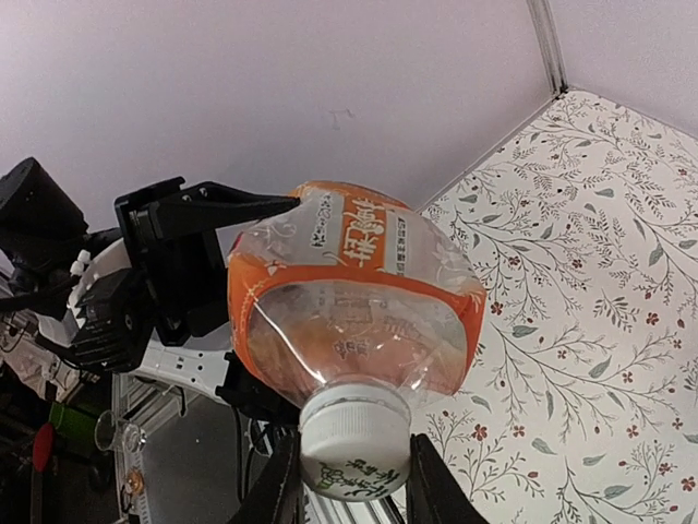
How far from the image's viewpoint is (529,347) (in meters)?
0.41

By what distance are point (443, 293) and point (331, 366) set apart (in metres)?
0.05

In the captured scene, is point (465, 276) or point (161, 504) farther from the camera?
point (161, 504)

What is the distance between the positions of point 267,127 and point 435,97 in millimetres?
288

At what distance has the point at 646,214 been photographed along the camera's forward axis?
1.328 feet

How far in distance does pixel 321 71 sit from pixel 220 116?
15.6 centimetres

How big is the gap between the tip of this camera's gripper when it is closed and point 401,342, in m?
0.04

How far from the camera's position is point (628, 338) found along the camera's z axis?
13.54 inches

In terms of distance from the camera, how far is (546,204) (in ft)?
1.66

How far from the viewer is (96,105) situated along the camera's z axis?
37.8 centimetres

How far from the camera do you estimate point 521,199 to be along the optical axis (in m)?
0.54

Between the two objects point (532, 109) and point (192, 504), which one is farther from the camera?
point (532, 109)

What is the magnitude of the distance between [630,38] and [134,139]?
78.2 cm

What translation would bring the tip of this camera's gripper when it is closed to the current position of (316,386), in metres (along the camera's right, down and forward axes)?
(-0.012, -0.013, 0.018)

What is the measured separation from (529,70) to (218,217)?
70.4cm

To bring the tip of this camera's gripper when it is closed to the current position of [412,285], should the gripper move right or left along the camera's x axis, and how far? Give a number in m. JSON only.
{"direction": "right", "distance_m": 0.021}

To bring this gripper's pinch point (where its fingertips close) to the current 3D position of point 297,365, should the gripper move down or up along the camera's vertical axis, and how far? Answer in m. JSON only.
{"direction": "up", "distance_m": 0.018}

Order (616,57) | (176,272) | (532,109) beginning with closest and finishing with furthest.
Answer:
(176,272) < (616,57) < (532,109)

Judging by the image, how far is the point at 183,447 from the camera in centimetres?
59.2

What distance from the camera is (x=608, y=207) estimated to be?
1.460ft

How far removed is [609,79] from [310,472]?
2.533 ft

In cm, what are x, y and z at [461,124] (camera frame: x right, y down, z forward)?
(20.3, -24.7, 63.0)

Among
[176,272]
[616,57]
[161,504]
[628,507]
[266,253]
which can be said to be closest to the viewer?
[266,253]

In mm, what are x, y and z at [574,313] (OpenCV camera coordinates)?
(276, 66, 400)

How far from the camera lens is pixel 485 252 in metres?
0.52

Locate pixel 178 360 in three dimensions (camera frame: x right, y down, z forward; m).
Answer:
(-0.218, 0.127, 0.424)

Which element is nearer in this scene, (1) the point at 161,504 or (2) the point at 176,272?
(2) the point at 176,272
